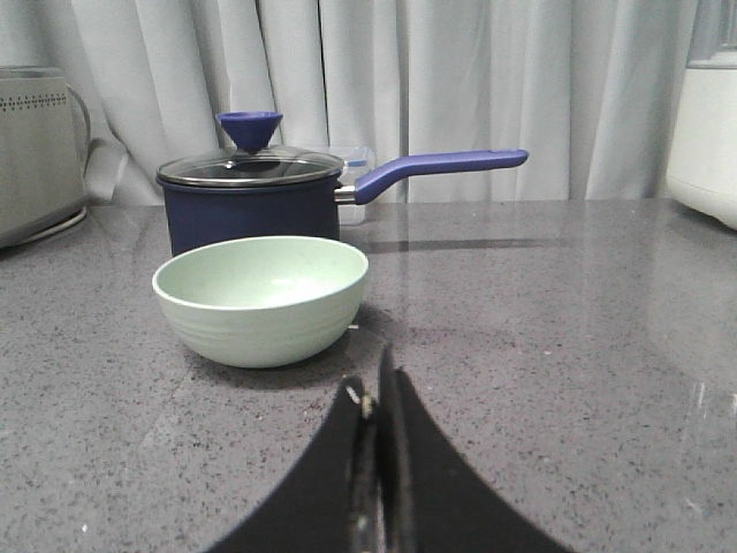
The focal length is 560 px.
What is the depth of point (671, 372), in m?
0.319
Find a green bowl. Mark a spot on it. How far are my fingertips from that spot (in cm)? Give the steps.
Where the fingertips would meet: pixel (375, 417), depth ≈ 11.7 cm
Green bowl: pixel (288, 277), depth ≈ 41.8 cm
Forward = object depth − fingertip depth = 41.8 − 11.7 = 30.1 cm
Right of the fingertips ≈ -6.3 cm
Down from the fingertips ≈ -2.2 cm
Distance = √(forward² + right² + down²) = √(30.1² + (-6.3)² + (-2.2)²) = 30.8 cm
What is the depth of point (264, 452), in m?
0.270
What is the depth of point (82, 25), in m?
0.710
